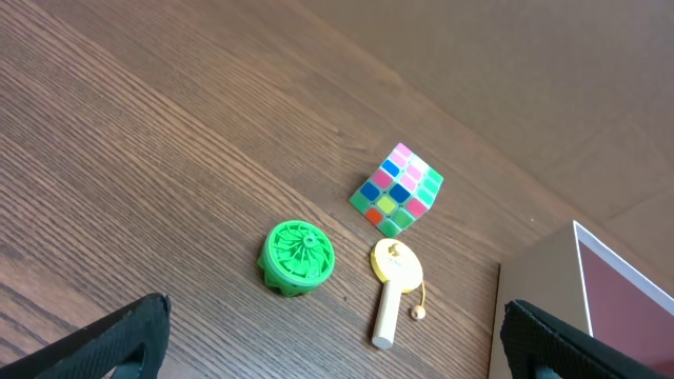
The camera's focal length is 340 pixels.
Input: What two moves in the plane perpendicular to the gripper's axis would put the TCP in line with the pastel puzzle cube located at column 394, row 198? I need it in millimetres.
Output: The gripper should go 49 mm right and 66 mm down.
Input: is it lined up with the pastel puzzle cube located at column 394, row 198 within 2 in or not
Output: No
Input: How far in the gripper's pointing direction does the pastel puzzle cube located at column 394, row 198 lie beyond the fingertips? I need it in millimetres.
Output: Roughly 196 mm.
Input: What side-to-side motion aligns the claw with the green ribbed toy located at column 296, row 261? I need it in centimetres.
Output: 3 cm left.
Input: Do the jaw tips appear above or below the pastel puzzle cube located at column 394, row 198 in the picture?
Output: The jaw tips appear below the pastel puzzle cube located at column 394, row 198 in the picture.
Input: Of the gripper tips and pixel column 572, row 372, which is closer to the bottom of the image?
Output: Pixel column 572, row 372 is closer to the bottom edge than the gripper tips.
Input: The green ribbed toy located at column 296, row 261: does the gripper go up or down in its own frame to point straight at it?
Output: In the gripper's frame, the vertical direction toward the green ribbed toy located at column 296, row 261 is down.
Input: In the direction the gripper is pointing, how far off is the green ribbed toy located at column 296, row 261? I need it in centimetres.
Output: 12 cm more.
